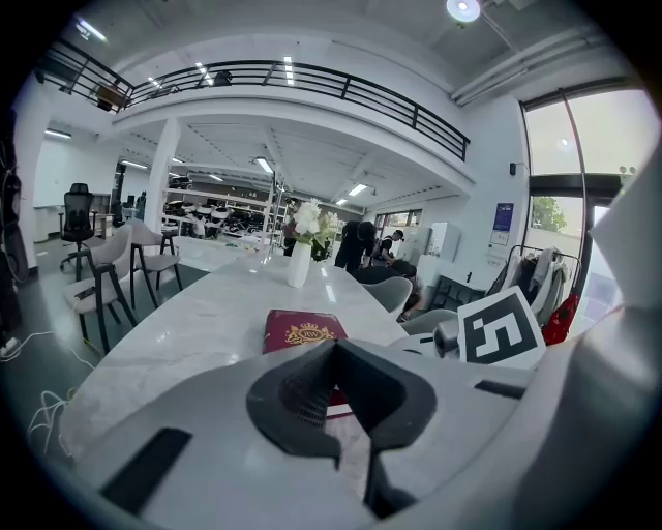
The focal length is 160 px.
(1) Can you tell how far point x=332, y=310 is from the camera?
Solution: 19.7 inches
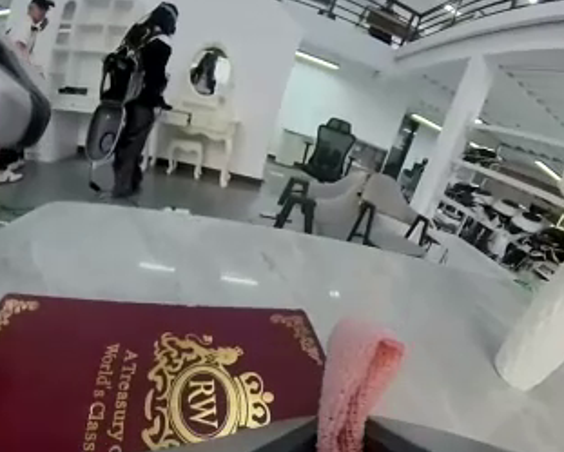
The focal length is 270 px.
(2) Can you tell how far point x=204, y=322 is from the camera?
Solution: 7.0 inches
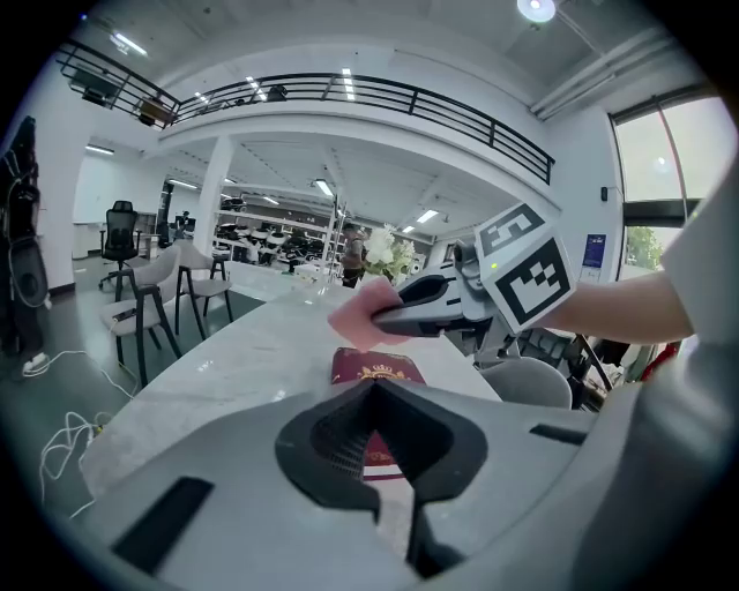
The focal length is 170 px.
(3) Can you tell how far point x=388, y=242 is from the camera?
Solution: 19.9 inches
